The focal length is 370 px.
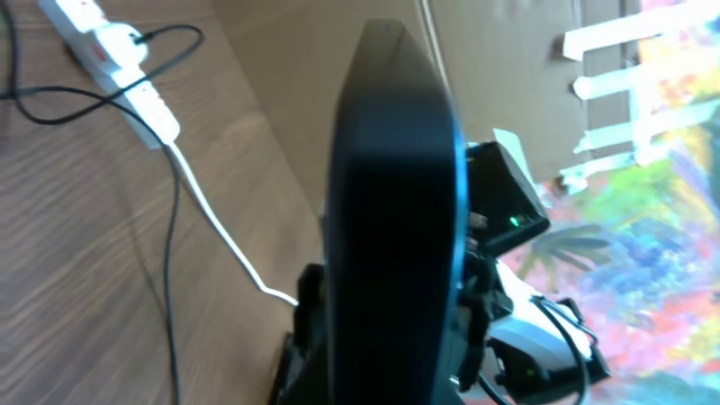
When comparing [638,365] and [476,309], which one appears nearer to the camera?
[476,309]

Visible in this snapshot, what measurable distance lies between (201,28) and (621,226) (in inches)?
46.46

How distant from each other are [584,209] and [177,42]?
105.7cm

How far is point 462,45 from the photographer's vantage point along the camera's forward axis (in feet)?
2.686

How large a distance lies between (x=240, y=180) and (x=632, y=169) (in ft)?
3.194

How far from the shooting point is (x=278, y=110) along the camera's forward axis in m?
0.898

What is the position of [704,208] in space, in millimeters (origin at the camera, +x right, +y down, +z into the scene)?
(940, 14, 989)

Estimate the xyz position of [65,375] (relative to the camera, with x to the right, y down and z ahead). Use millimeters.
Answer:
(-259, 151, 317)

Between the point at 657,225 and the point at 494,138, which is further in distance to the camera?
the point at 657,225

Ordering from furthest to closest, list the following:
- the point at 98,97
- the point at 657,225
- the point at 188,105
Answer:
the point at 657,225
the point at 188,105
the point at 98,97

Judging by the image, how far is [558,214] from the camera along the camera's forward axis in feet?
3.331

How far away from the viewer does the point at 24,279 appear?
0.309 meters

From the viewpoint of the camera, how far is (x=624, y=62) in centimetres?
82.0

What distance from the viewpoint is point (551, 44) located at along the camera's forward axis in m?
0.811

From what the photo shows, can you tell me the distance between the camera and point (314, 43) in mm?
826

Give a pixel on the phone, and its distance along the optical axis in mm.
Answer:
(394,191), 45 mm

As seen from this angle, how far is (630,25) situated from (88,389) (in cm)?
110.1

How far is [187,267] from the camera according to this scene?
498 mm
